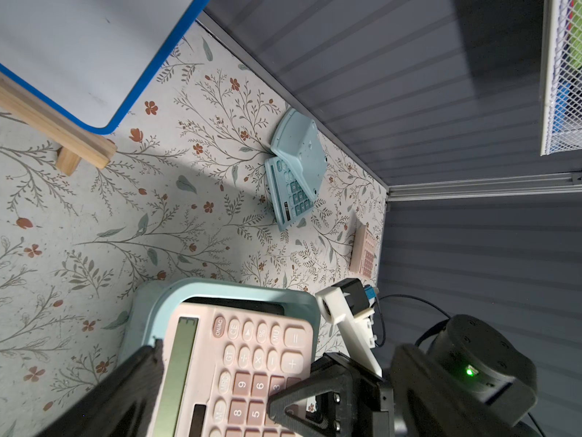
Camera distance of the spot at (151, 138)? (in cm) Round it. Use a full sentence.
The depth of the spot at (151, 138) is 30 cm.

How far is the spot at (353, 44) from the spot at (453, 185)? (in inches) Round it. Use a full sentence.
The 3D distance between the spot at (353, 44) and the spot at (453, 185) comes to 22 in.

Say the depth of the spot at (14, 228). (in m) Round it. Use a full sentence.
Looking through the camera, the spot at (14, 228) is about 0.21 m away.

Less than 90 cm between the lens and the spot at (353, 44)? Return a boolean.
True

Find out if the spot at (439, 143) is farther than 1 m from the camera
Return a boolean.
False

